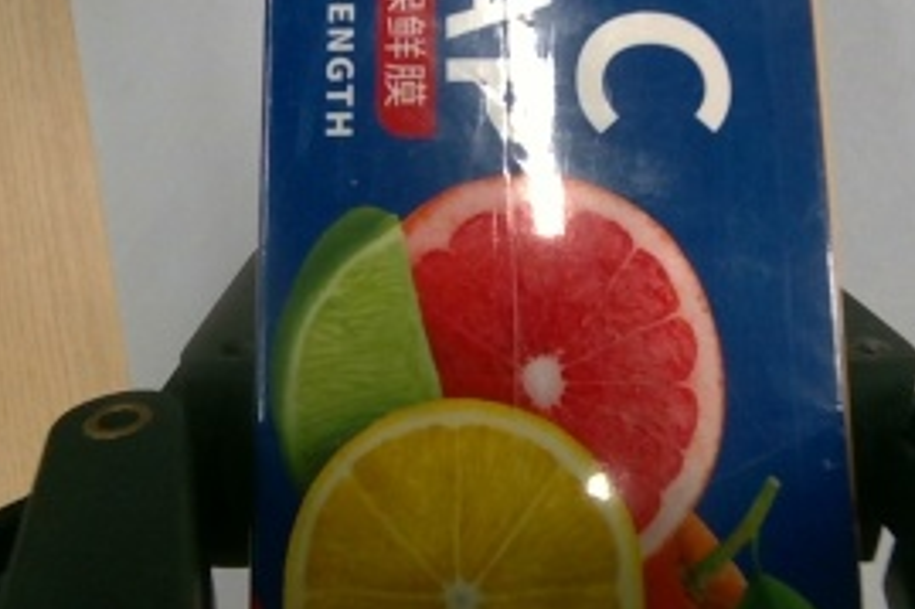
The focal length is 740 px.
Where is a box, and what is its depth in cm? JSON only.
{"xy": [552, 498], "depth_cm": 6.8}
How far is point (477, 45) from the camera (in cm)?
7.5
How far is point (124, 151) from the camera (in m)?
0.17
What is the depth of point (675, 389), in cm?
7.0
